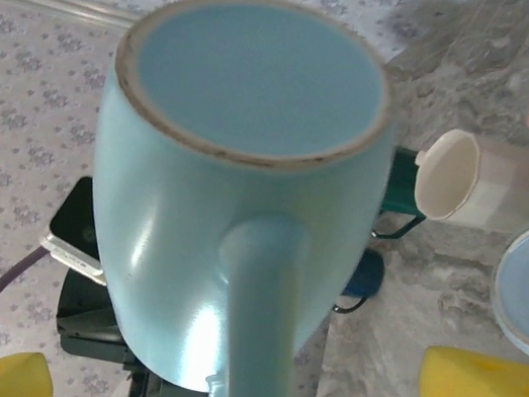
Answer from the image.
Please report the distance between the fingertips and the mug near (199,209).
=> 4.4 cm
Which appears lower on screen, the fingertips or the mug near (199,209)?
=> the fingertips
